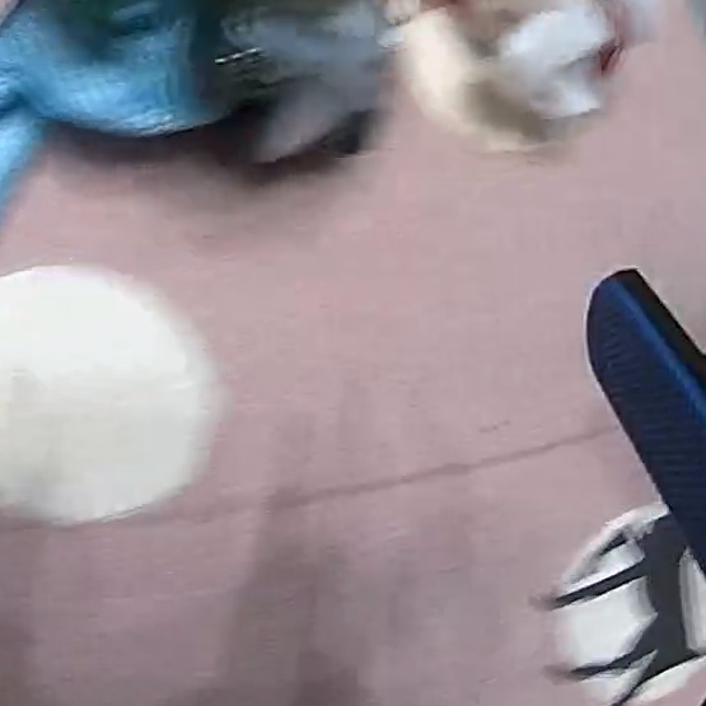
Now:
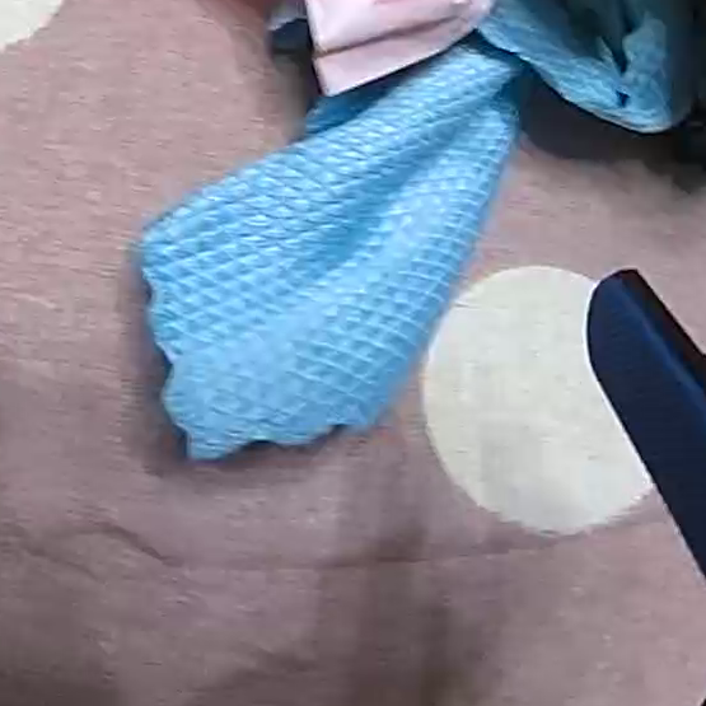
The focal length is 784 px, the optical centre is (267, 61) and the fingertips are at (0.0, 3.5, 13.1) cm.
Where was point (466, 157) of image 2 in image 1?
out of view
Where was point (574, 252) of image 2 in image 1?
[92, 254]
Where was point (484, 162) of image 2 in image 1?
out of view
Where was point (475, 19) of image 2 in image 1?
out of view
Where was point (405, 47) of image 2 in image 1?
out of view
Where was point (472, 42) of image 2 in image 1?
out of view
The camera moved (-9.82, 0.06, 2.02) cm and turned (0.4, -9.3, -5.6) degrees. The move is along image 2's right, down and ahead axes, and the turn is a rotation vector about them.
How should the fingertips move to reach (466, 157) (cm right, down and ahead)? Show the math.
Same point in image 1: out of view, so can't triangulate
Estimated depth: about 18.7 cm
Right of the camera: about 4.9 cm
Down from the camera: about 2.4 cm
Offset = (right, down, depth) - fingertips = (4.9, 2.4, 18.7) - (0.0, 3.5, 13.1) = (4.9, -1.1, 5.6) cm
Would the fingertips close on that exact spot? no
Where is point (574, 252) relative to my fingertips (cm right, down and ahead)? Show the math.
Same point in image 1: (92, 254)
Lens distortion: too large to triangulate
Estimated depth: about 18.9 cm
Right of the camera: about 8.0 cm
Down from the camera: about 5.0 cm
Offset = (right, down, depth) - fingertips = (8.0, 5.0, 18.9) - (0.0, 3.5, 13.1) = (8.0, 1.5, 5.8) cm
Would the fingertips close on that exact spot? no
